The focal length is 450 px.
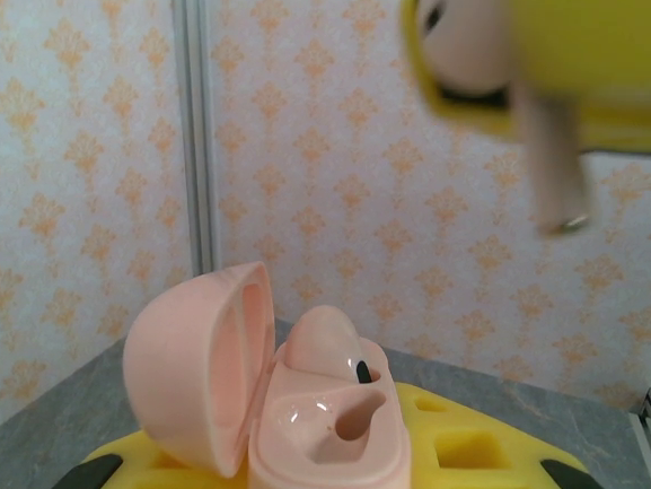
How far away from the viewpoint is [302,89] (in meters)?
0.653

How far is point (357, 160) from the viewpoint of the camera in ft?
2.176

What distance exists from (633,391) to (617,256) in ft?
0.689

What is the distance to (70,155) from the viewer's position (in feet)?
1.757

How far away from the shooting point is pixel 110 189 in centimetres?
60.1

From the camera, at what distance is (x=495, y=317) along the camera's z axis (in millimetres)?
671

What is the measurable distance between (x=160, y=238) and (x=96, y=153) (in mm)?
188

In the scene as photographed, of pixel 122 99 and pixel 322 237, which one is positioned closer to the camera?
pixel 122 99

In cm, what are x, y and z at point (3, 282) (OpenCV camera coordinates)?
(-35.8, 4.3, 48.7)

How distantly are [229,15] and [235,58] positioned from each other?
0.059 meters

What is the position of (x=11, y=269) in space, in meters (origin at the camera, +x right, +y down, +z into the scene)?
(-0.353, 0.028, 0.493)

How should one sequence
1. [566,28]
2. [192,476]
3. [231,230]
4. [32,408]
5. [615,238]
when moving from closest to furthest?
[566,28], [192,476], [32,408], [615,238], [231,230]

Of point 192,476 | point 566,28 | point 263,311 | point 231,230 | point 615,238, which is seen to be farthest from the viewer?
point 231,230

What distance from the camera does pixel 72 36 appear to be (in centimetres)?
50.8

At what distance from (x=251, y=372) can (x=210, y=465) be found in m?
0.017

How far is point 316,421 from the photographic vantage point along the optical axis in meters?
0.063

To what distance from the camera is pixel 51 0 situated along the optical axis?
1.566 feet

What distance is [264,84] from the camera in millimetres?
670

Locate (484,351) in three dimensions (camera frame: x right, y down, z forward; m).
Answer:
(0.250, 0.169, 0.697)

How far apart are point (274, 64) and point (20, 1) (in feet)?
1.031

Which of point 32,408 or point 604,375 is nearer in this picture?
point 32,408

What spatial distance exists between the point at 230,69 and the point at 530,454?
0.710 m

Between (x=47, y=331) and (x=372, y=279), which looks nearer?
(x=47, y=331)
